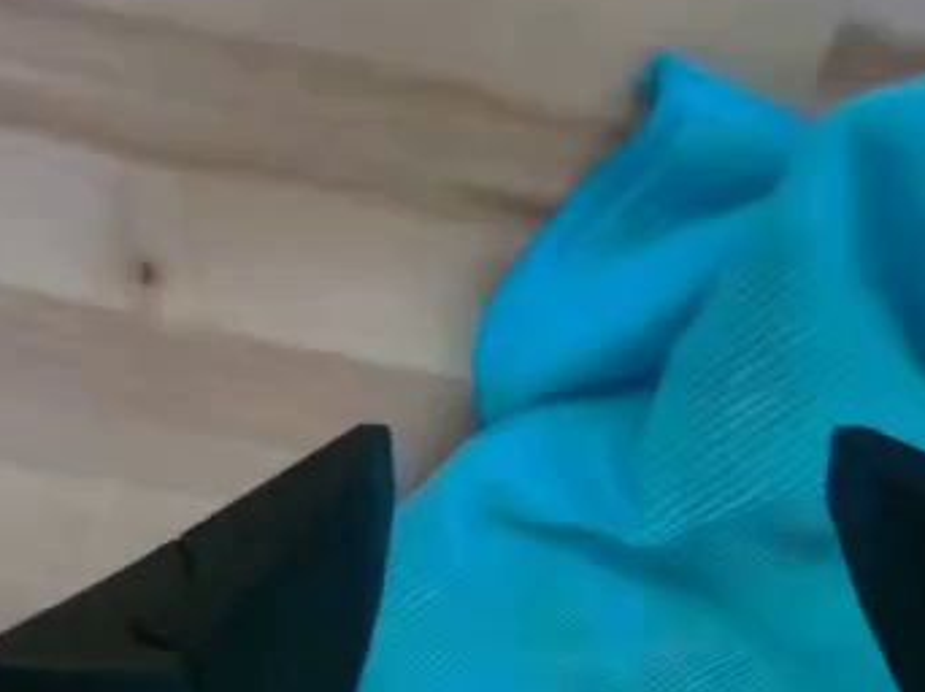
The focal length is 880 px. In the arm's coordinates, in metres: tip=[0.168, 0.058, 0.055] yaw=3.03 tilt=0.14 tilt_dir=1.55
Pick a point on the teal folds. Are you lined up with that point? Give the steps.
Teal folds: pixel (828, 344)
Going straight down, the gripper lands at: (612, 272)
Error right in the image ≈ 0.033 m
Error up in the image ≈ -0.002 m
Image right, in the arm's axes = (cos(yaw), sin(yaw)) = (cos(3.03), sin(3.03)) = (-0.994, 0.111)
Image up, in the arm's axes = (-sin(yaw), cos(yaw)) = (-0.111, -0.994)
Move = error right · image right + error up · image up = 0.033 · (-0.994, 0.111) + (-0.002) · (-0.111, -0.994) = (-0.033, 0.006) m
New position = tip + move = (0.168, 0.058) + (-0.033, 0.006) = (0.135, 0.064) m
Length of the move = √((-0.033)² + 0.006²) = 0.034 m
Lined up (within 0.02 m)? 0.034 ≥ 0.02, so no
